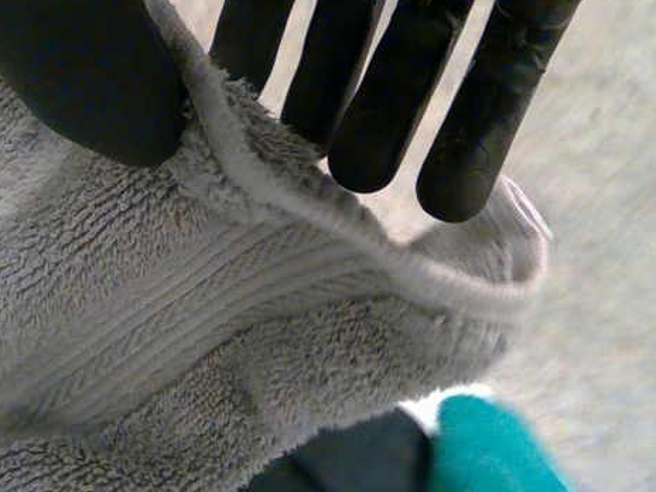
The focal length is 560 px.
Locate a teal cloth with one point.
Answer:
(499, 478)

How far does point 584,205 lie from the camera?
54.1 centimetres

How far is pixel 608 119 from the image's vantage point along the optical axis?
20.37 inches

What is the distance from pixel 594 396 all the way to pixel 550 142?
0.253 meters

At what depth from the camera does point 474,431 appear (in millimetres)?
322

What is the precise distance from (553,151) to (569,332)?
0.178 meters

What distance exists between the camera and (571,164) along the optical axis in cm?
53.7

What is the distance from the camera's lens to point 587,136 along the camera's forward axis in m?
0.527

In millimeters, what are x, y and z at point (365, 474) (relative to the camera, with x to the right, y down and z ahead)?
(17, 106, 269)

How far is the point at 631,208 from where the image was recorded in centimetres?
52.7

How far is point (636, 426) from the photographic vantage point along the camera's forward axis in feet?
1.863

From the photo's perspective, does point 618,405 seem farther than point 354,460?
Yes

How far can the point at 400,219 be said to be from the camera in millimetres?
608

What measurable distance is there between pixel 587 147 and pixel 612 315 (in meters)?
0.161

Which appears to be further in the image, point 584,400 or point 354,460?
point 584,400

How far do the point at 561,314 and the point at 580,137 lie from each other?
172 millimetres

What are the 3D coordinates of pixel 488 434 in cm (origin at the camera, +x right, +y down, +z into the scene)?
(8.7, 10.2, 31.9)
